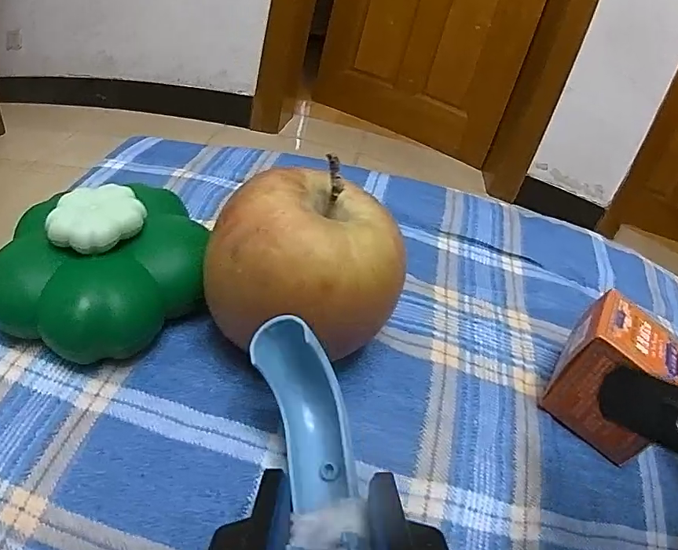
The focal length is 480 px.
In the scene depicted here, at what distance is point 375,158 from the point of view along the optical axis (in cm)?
170.4

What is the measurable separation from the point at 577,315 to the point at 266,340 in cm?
18.0

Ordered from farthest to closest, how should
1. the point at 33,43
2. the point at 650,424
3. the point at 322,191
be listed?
1. the point at 33,43
2. the point at 322,191
3. the point at 650,424

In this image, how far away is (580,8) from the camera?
1243mm

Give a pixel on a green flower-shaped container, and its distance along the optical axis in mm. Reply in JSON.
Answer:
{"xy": [89, 275], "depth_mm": 151}

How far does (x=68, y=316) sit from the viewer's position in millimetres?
142

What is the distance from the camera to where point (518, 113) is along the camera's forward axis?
1.580m

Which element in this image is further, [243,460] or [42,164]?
[42,164]

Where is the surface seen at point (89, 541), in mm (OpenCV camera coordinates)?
(-69, 70, 105)

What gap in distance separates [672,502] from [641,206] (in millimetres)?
2138

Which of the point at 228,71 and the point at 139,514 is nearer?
the point at 139,514

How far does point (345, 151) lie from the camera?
1.698 meters

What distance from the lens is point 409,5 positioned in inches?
65.34

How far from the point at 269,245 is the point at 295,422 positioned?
0.169 ft

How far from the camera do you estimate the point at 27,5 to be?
4.674 ft

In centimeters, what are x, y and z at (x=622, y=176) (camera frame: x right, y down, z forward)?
(102.8, -40.5, 153.9)

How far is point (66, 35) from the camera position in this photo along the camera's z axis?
1514mm

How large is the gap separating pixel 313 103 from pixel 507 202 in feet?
3.066

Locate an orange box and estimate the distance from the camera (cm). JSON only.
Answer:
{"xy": [581, 389], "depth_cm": 16.8}

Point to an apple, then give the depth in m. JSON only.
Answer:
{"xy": [306, 259], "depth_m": 0.140}
